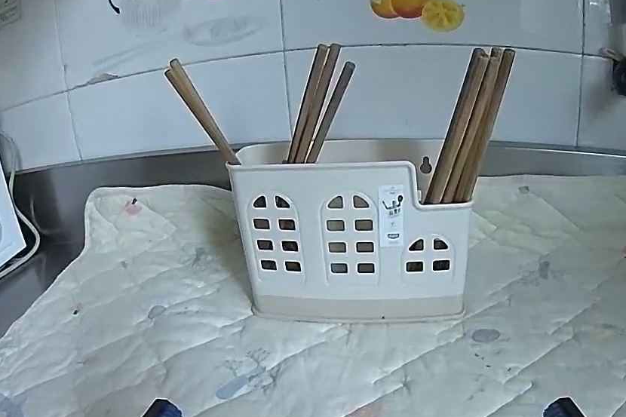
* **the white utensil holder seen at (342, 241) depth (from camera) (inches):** 14.5
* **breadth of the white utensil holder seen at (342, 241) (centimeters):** 18.7
